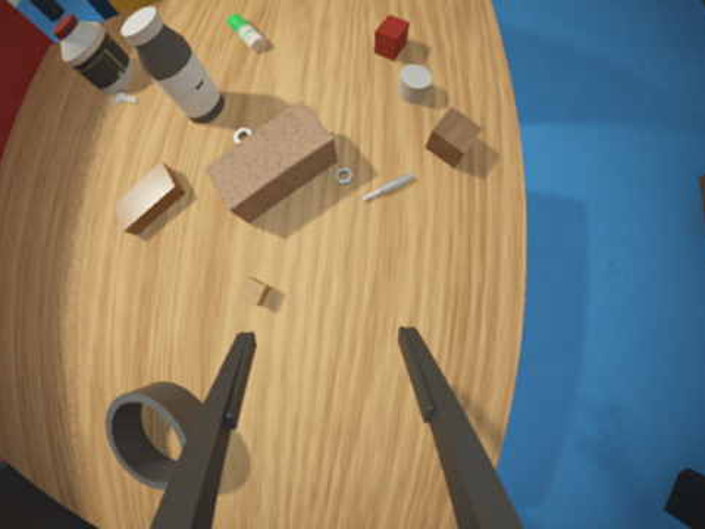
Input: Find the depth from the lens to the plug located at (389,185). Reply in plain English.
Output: Somewhere near 10.3in.
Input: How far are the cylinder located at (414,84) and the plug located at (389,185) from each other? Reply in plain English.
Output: 3.8in or so.
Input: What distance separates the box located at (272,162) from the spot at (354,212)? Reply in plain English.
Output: That's roughly 3.1in.
